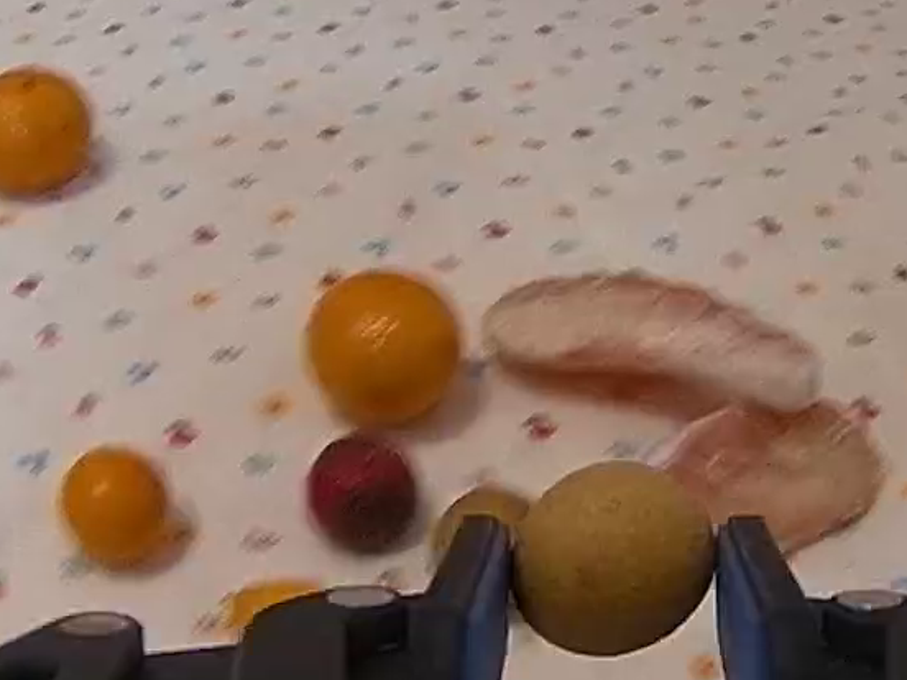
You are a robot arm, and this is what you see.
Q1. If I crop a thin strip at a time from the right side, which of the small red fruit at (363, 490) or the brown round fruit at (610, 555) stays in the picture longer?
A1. The small red fruit

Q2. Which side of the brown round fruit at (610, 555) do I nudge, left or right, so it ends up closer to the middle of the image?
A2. Right

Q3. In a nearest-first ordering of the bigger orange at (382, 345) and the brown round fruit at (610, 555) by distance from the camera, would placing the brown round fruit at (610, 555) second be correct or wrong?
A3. Wrong

